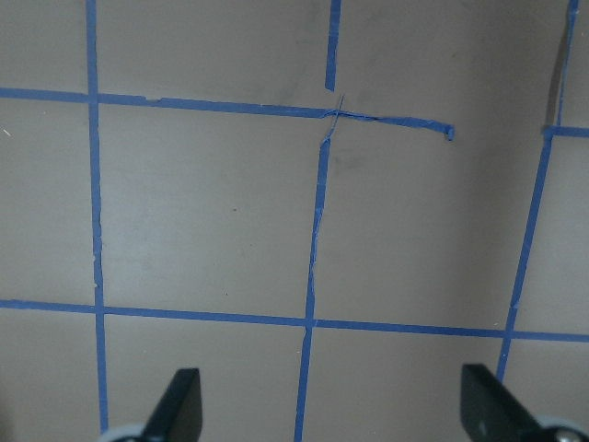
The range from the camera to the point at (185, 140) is 45.3 centimetres.
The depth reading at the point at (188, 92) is 44.1 centimetres.
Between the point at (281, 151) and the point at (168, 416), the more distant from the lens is the point at (281, 151).
